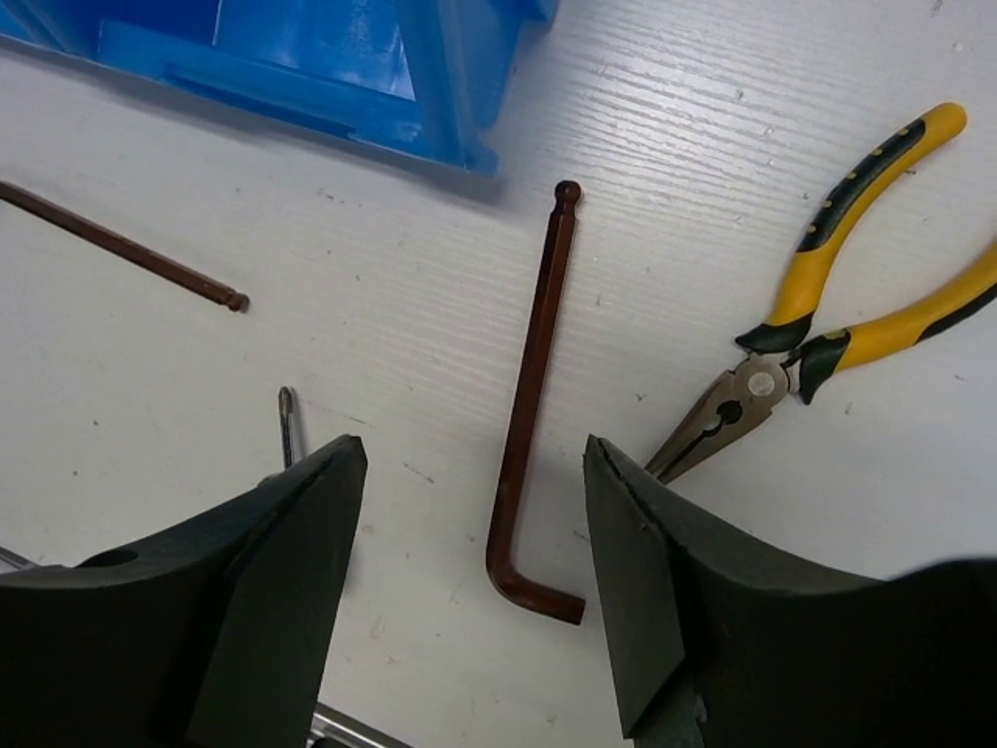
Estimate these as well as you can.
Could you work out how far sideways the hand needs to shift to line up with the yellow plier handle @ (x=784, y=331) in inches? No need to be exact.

Something like 4 inches to the right.

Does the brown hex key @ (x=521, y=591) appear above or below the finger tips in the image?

In the image, the brown hex key @ (x=521, y=591) is below the finger tips.

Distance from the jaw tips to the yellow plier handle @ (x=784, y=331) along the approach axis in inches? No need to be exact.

3 inches in the pointing direction.

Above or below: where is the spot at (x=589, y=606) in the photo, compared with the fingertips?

The spot at (x=589, y=606) appears below the fingertips in the photo.

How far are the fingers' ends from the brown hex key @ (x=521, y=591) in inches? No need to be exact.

6 inches.

